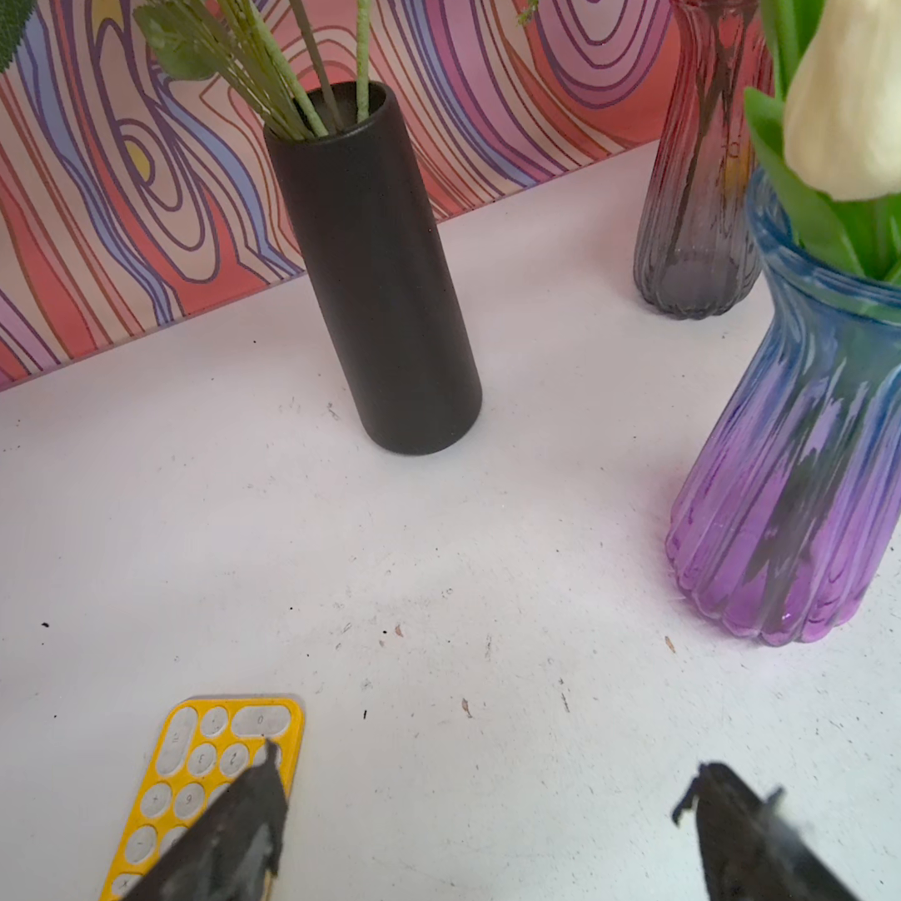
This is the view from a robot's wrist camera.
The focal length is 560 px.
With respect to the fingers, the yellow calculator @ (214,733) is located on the left.
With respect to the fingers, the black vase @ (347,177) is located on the left.
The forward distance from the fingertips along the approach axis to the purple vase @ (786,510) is 14 centimeters.
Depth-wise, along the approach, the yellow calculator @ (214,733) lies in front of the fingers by 17 centimeters.
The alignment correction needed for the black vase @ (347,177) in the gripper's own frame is 7 centimeters to the left and 9 centimeters up.
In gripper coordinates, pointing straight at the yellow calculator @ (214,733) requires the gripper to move down.
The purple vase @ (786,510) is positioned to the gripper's right.
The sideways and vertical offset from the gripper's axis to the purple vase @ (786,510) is 13 centimeters to the right and 3 centimeters down.
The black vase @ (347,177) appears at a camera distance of 28 centimeters.
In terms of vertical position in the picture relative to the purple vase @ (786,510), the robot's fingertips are further down.
